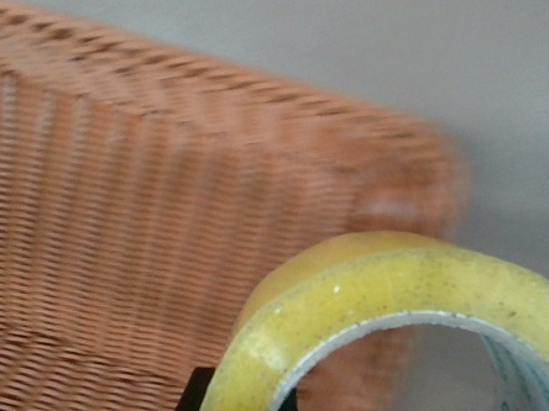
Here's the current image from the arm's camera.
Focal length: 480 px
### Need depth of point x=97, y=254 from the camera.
I'd say 320mm.

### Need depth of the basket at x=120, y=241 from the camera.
I'd say 316mm.

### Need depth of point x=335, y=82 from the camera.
I'd say 283mm.

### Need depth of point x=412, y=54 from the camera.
I'd say 275mm.

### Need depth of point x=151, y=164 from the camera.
I'd say 303mm.

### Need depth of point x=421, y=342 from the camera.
I'd say 306mm.

